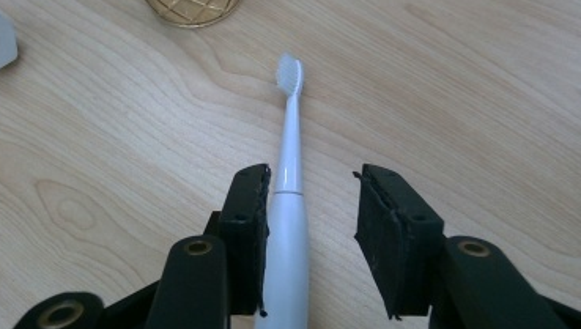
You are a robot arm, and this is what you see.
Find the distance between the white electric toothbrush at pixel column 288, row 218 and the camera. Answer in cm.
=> 17.4cm
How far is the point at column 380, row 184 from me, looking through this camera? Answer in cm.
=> 8.8cm
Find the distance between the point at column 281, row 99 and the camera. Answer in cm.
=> 20.8cm
